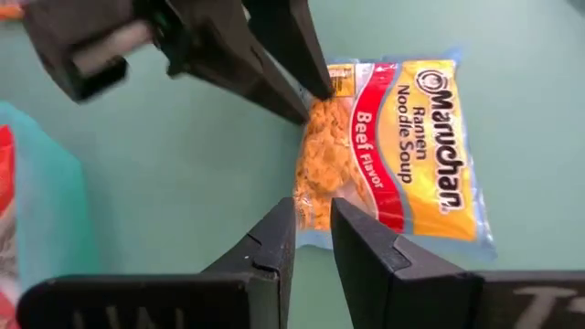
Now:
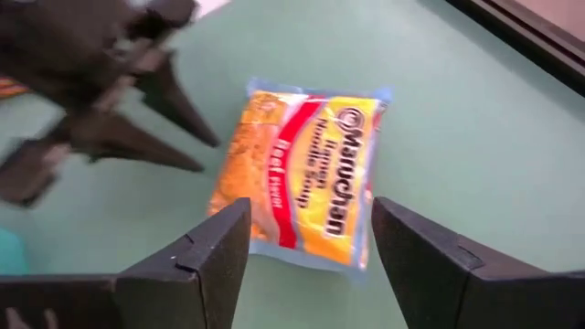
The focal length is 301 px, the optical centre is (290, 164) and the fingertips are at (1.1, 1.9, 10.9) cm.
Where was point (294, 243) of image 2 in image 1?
[403, 224]
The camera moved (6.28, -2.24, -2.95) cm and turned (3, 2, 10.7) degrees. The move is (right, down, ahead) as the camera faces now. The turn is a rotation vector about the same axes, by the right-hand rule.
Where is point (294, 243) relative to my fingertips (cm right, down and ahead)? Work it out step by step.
Same point in image 1: (403, 224)
Lens distortion: small
Corrected for the turn = (403, 224) rotated by (-3, -2, -10.7) degrees = (403, 218)
Shift in x = 403 − 294 = 109 px
Pixels from centre = 403 − 290 = 113 px
Depth = (focal length × move right − pixels from centre × move ahead) / shift = (301 × 6.28 − 113 × (-2.95)) / 109 = (1890.28 − (-333.35)) / 109 = 2223.63 / 109 = 20.4 cm
Right of the camera = (x − centre x) × depth / focal length = (294 − 290) × 20.4 / 301 = 0.3 cm
Down from the camera = (y − centre y) × depth / focal length = (243 − 164) × 20.4 / 301 = 5.4 cm
Offset = (right, down, depth) − fingertips = (0.3, 5.4, 20.4) − (1.1, 1.9, 10.9) = (-0.8, 3.5, 9.5) cm
Would closing now pinch that exact spot? no
